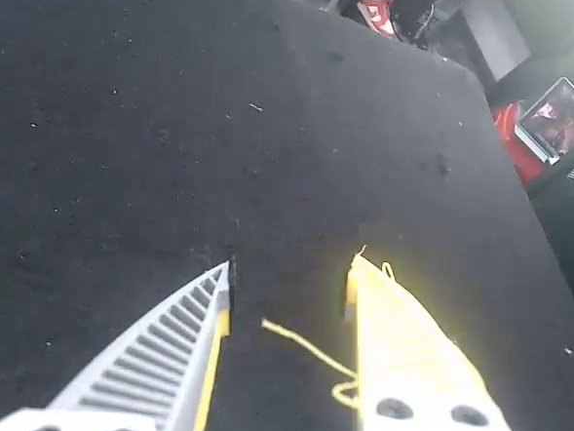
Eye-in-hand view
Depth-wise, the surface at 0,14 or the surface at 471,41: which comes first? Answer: The surface at 0,14
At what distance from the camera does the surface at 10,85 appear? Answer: 23.8 cm
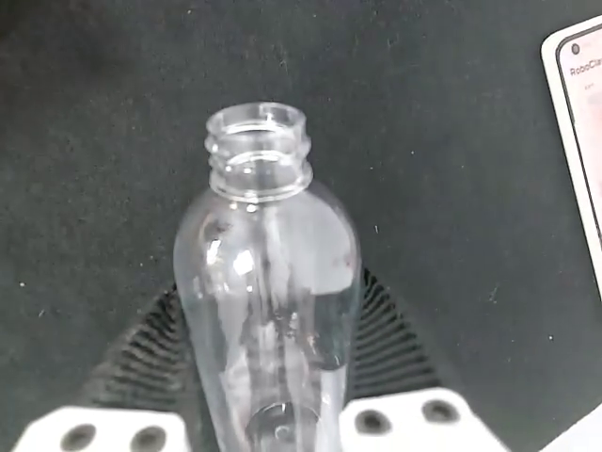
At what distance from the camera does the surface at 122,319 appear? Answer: 16.1 cm
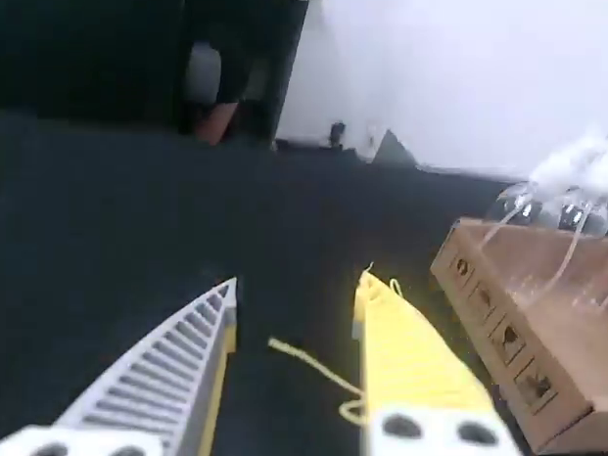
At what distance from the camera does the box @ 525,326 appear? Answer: 26.7 cm
